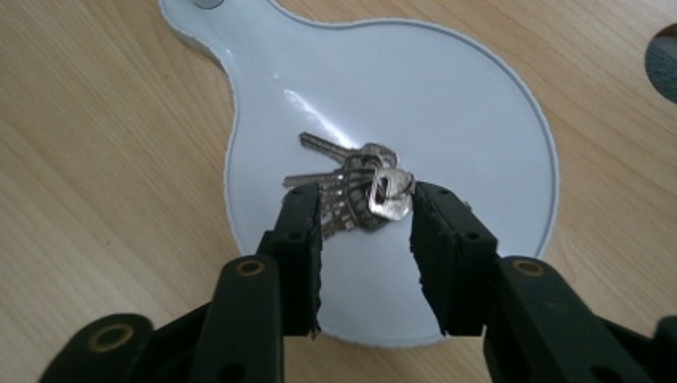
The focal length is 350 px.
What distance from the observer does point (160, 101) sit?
203mm

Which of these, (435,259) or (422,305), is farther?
(422,305)

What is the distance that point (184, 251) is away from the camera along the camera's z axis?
0.629ft

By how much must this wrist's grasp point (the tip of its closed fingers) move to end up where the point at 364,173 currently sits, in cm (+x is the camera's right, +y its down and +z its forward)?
(0.5, -1.6, 6.4)

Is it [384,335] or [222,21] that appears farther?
[222,21]

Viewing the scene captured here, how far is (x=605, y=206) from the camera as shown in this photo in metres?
0.18

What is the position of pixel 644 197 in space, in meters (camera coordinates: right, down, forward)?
(0.161, 0.003, 0.181)

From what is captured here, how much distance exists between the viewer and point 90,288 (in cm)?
19.3

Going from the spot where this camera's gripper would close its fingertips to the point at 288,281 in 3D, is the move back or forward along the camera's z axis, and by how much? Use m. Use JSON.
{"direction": "back", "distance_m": 0.033}

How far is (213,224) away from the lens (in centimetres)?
19.2

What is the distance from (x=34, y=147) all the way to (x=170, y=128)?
0.275ft

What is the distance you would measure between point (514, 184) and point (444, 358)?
0.315 ft

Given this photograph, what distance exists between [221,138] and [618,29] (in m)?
0.23

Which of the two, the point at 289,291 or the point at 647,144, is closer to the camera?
the point at 289,291

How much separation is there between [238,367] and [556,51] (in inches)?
8.78

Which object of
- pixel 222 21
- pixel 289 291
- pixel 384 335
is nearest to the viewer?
pixel 289 291

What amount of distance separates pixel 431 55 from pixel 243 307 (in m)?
0.17

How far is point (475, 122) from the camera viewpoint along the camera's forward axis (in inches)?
7.19

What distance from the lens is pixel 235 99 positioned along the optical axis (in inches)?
7.33

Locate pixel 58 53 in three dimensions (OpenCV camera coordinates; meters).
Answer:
(-0.171, -0.084, 0.210)

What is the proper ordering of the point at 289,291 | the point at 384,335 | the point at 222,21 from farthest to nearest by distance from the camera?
the point at 222,21 → the point at 384,335 → the point at 289,291

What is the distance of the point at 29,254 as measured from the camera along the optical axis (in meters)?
0.20

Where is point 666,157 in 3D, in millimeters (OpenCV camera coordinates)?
(174, -18, 182)

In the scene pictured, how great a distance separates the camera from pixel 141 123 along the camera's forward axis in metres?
0.20

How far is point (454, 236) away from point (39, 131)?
0.24 meters

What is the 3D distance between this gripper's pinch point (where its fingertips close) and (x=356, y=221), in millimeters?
65

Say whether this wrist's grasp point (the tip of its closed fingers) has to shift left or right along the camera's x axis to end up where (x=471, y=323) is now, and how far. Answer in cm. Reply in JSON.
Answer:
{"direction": "right", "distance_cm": 2.3}
